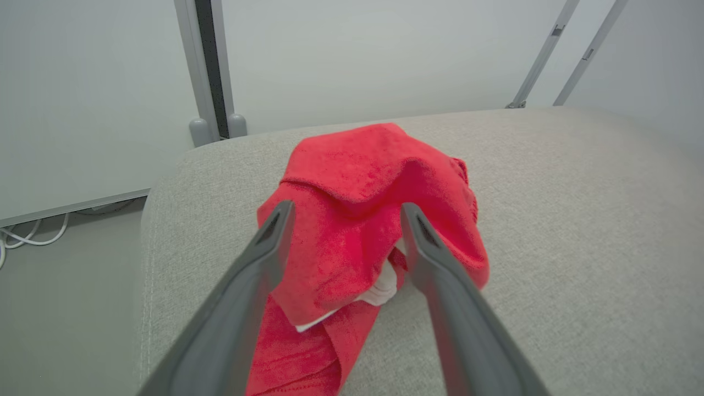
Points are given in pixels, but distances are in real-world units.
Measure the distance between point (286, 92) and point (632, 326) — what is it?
0.683m

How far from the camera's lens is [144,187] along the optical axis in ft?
2.060

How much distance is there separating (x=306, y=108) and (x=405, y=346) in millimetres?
632

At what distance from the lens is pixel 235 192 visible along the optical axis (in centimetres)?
27.4

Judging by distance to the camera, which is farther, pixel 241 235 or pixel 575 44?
pixel 575 44

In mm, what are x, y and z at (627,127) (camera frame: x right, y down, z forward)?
(672, -166, 613)

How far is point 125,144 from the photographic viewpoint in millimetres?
548

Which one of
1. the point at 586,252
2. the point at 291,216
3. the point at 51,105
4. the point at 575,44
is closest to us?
the point at 291,216

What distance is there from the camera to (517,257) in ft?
0.791

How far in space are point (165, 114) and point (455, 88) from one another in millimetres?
814

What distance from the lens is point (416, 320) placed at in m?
0.191

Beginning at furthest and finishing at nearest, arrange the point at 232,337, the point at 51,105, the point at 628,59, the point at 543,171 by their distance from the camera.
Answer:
the point at 628,59 → the point at 51,105 → the point at 543,171 → the point at 232,337

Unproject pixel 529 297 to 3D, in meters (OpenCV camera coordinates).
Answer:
(0.146, 0.082, 0.213)

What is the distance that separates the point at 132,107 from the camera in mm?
512

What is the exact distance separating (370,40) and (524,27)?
1.791ft

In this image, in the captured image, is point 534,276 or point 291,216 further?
point 534,276

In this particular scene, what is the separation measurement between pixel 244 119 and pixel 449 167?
606 millimetres

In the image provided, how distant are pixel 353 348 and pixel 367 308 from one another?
0.026m

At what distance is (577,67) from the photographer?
2.772 ft

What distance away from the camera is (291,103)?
0.668 m

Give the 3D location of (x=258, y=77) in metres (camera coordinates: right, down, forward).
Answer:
(-0.202, -0.263, 0.591)

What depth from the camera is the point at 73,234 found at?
606 millimetres

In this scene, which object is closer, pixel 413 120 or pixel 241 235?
pixel 241 235
